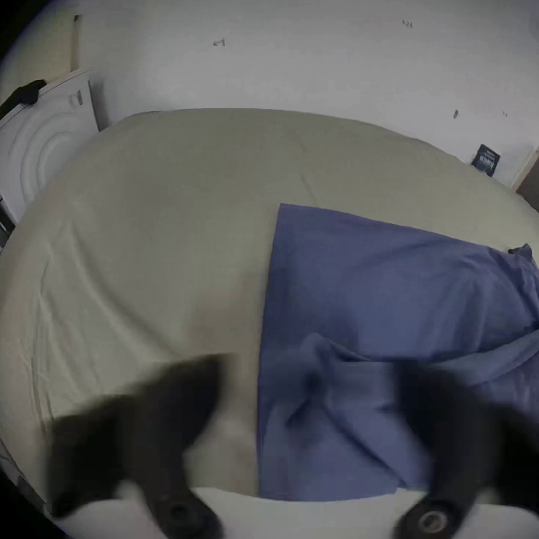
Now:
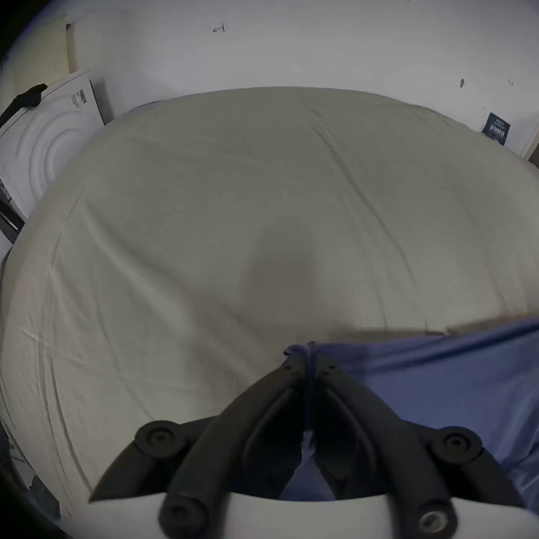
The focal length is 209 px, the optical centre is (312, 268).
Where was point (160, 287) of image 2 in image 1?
[143, 342]
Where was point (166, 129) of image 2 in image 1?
[154, 151]
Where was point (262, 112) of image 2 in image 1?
[250, 143]
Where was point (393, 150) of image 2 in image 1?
[377, 197]
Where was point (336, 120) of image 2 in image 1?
[323, 157]
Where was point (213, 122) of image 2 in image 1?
[200, 151]
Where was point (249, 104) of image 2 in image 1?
[239, 130]
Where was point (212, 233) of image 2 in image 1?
[190, 293]
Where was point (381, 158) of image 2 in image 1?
[362, 208]
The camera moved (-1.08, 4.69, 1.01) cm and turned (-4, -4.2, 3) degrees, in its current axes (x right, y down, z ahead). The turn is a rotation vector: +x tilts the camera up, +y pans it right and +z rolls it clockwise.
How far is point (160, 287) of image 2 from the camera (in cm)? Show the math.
In image 1: (143, 342)
Lens distortion: too large to triangulate
Estimated depth ≈ 14.0 cm
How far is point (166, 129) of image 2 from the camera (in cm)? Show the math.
In image 1: (154, 151)
Lens distortion: too large to triangulate
Estimated depth ≈ 30.9 cm
